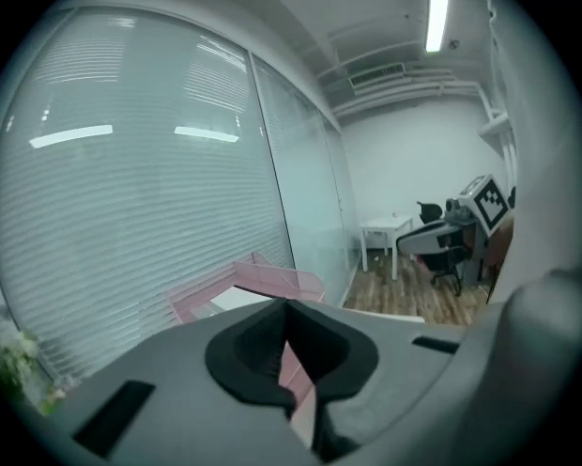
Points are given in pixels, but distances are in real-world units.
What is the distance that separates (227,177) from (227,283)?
38.8 cm

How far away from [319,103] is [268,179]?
191.5 cm

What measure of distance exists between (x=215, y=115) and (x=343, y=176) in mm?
2005

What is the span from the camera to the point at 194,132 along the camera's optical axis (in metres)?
0.373

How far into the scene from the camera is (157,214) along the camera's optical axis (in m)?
0.298

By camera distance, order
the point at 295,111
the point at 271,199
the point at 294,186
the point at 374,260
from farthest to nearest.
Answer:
the point at 374,260 > the point at 295,111 > the point at 294,186 > the point at 271,199

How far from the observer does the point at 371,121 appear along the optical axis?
2.276 m

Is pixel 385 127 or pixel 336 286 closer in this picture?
pixel 336 286

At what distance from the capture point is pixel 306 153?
105.3 cm

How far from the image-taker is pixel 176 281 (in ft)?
1.089

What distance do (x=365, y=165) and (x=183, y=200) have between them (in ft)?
10.242

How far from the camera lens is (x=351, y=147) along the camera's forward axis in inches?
101.33

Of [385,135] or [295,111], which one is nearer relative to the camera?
[295,111]

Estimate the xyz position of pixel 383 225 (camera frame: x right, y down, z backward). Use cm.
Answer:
(133.2, -11.4, -184.4)

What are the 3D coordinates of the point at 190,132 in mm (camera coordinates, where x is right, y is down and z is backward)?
(-343, -344, -361)

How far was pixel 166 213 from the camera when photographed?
320mm

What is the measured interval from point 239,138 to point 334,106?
2.980 m

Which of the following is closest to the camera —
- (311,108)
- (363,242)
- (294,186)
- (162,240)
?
(162,240)

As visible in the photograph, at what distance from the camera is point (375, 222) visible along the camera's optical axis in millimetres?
2080

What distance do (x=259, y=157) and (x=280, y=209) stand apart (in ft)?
0.923

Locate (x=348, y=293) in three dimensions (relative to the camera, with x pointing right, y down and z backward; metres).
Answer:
(0.784, 0.821, -1.766)

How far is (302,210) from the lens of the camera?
919mm

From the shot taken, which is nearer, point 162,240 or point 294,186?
point 162,240
